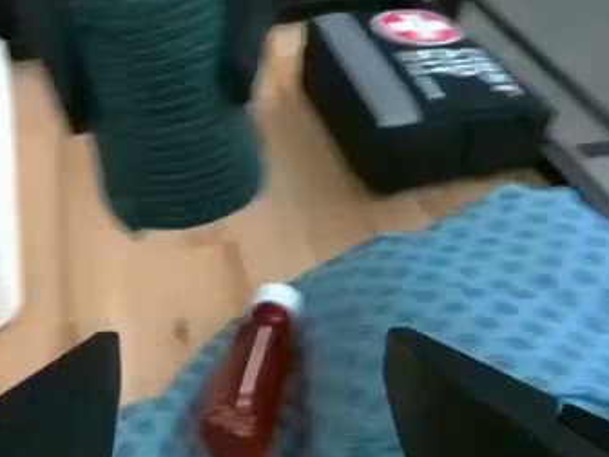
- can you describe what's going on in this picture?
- a gripper is reaching over a wooden surface, where a dark red bottle with a white cap lies on a patterned blue cloth. a black case with a white cross on a red badge sits further back, and a dark green ribbed object is at the upper left. the whole shot is a bit blurry.
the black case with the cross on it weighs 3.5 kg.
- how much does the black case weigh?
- 3.5 kg
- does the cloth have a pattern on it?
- yes, it's covered in a repeating pattern of darker spots.
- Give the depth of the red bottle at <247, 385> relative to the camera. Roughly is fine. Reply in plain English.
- The camera sees the red bottle at <247, 385> at a depth of 28 centimeters.
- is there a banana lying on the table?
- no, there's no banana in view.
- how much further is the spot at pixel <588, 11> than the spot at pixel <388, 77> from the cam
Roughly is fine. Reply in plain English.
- The depth gap between the spot at pixel <388, 77> and the farther spot at pixel <588, 11> is 217 centimeters.
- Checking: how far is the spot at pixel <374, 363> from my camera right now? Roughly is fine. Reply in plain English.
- The camera sees the spot at pixel <374, 363> at a depth of 25 centimeters.
